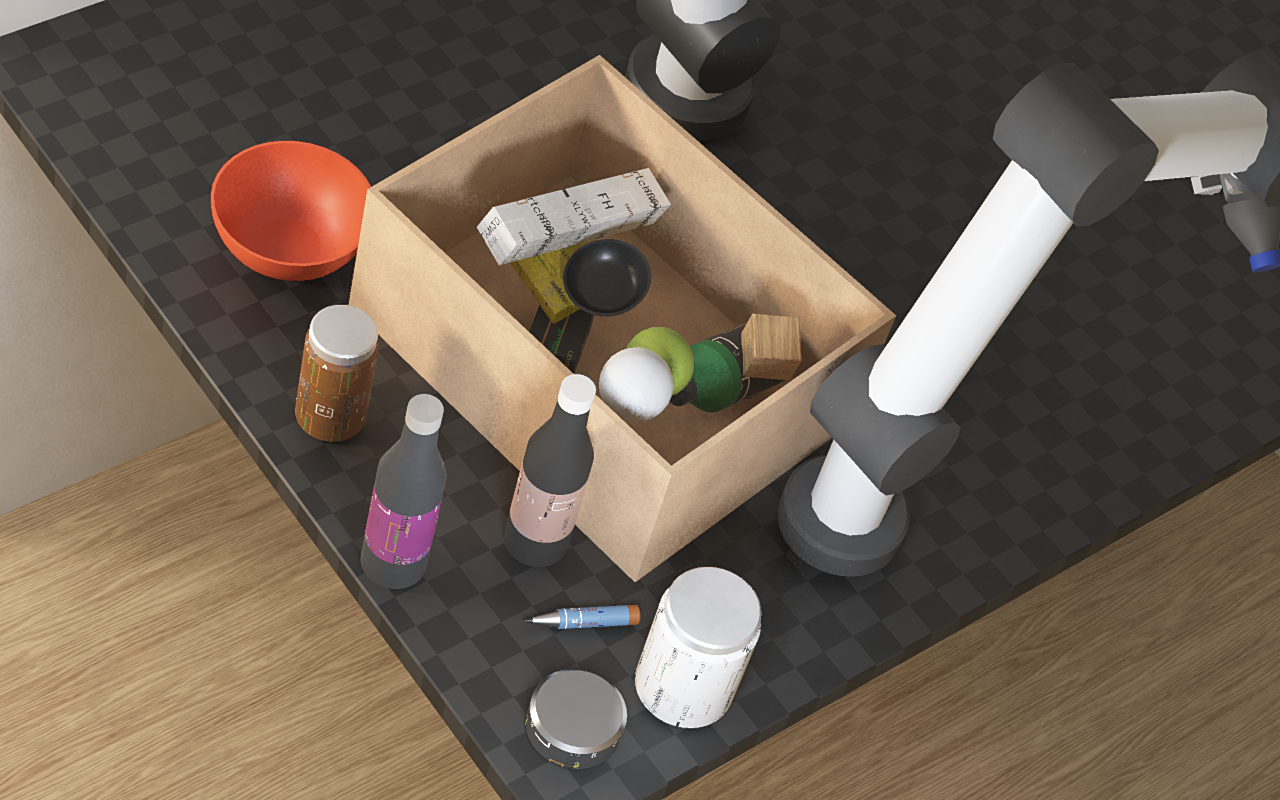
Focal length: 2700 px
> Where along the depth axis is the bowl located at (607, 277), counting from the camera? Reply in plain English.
It's about 2.56 m away.
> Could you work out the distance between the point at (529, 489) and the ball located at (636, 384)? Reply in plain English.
Roughly 0.13 m in a straight line.
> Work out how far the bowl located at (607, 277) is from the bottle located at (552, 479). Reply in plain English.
Around 0.28 m, point to point.
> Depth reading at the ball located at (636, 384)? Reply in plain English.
The ball located at (636, 384) sits about 2.39 m away.
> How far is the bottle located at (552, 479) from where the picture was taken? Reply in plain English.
About 2.35 m from the camera.
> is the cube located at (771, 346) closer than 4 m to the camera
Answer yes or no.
Yes
